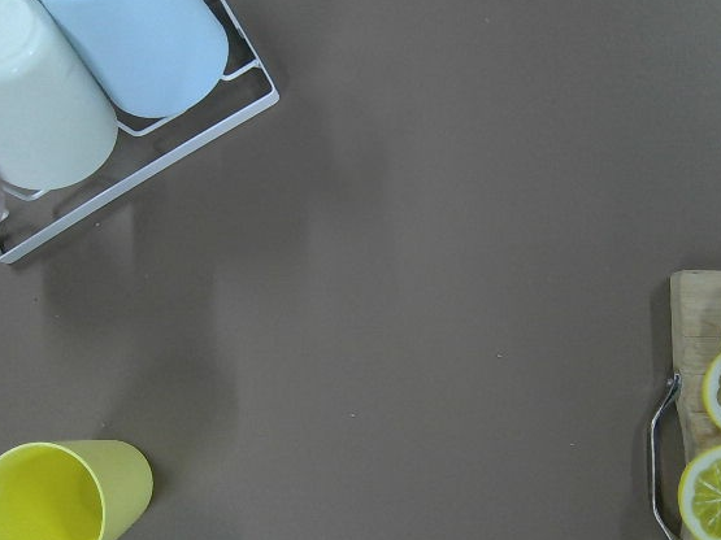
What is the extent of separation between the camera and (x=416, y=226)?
40.1cm

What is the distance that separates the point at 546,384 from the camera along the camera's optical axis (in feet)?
1.24

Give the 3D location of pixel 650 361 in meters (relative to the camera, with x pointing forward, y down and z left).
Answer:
(0.373, 0.057, -0.180)

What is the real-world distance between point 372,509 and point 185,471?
124 mm

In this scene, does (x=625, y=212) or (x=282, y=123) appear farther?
(x=282, y=123)

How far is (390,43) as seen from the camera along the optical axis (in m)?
0.42

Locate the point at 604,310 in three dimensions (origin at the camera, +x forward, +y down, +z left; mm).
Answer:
(381, 26, -154)

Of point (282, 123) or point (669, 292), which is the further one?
point (282, 123)

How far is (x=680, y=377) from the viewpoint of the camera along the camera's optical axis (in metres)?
0.36

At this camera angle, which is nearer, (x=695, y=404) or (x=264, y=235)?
(x=695, y=404)

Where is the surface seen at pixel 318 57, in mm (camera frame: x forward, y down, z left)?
(426, -148, 29)

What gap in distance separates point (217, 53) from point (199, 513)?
0.28 m

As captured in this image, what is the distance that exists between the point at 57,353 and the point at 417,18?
13.28 inches

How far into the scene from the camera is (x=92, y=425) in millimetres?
400

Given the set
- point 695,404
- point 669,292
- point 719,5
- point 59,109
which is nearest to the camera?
point 59,109

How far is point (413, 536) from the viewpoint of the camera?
1.213ft

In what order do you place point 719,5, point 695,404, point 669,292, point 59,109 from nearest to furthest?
point 59,109 → point 695,404 → point 669,292 → point 719,5

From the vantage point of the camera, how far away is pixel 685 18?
0.41 metres

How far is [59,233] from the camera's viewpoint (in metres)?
0.42

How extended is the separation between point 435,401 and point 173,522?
186 millimetres

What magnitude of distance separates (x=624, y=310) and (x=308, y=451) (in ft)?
0.72

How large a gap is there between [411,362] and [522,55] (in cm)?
22.0

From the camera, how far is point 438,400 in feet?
1.25
